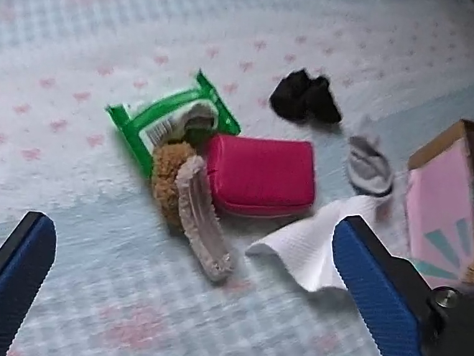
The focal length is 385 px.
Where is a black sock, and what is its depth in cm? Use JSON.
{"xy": [306, 96], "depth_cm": 41.4}
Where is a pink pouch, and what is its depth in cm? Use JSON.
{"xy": [263, 174], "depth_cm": 34.2}
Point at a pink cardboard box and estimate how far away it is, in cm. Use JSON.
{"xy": [441, 214], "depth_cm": 34.1}
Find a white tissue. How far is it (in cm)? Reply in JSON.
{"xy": [314, 246], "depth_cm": 34.0}
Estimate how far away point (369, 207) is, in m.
0.363
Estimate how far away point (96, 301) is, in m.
0.291
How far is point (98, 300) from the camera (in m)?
0.292
